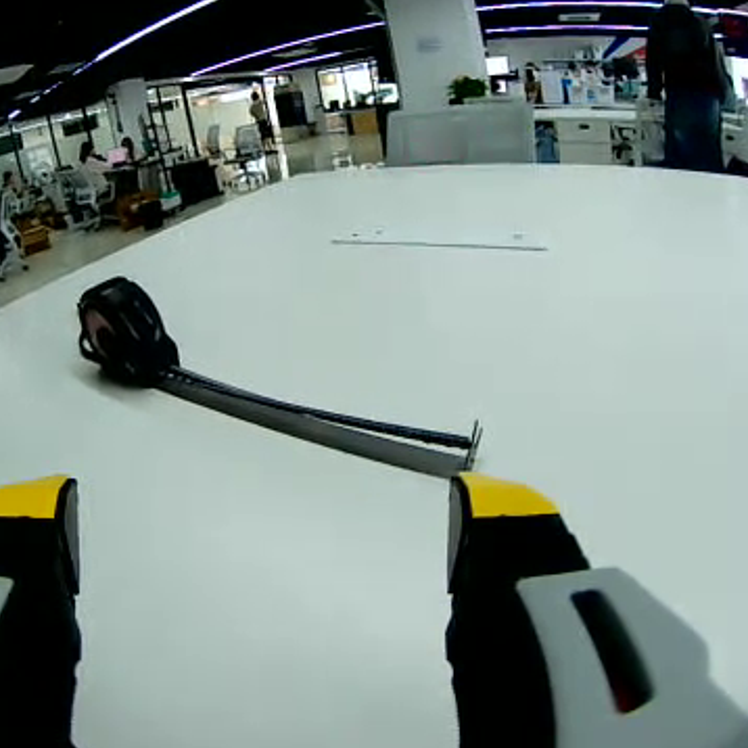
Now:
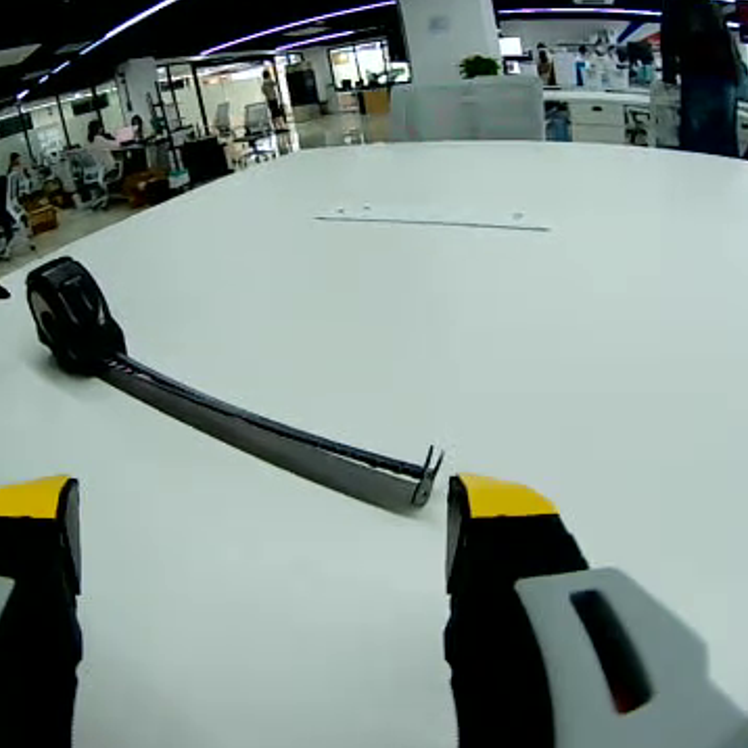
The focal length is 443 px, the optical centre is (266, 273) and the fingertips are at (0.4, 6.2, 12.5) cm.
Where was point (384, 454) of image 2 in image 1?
[433, 430]
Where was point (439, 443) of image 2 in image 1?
[481, 420]
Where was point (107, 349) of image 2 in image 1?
[163, 362]
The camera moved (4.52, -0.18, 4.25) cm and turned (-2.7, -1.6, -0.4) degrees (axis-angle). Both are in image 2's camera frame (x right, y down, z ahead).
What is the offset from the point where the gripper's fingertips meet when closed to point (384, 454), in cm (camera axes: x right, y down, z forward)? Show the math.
Match in image 1: (433, 430)
Lens distortion: too large to triangulate
Depth ≈ 19.6 cm
Right of the camera ≈ 5.7 cm
Down from the camera ≈ 8.7 cm
Offset = (right, down, depth) - fingertips = (5.7, 8.7, 19.6) - (0.4, 6.2, 12.5) = (5.3, 2.5, 7.1) cm
If I closed now, would that point be between the fingertips? no
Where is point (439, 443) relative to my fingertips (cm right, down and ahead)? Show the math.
Match in image 1: (481, 420)
Lens distortion: too large to triangulate
Depth ≈ 19.2 cm
Right of the camera ≈ 8.4 cm
Down from the camera ≈ 8.3 cm
Offset = (right, down, depth) - fingertips = (8.4, 8.3, 19.2) - (0.4, 6.2, 12.5) = (8.0, 2.1, 6.7) cm
If I closed now, would that point be between the fingertips? no
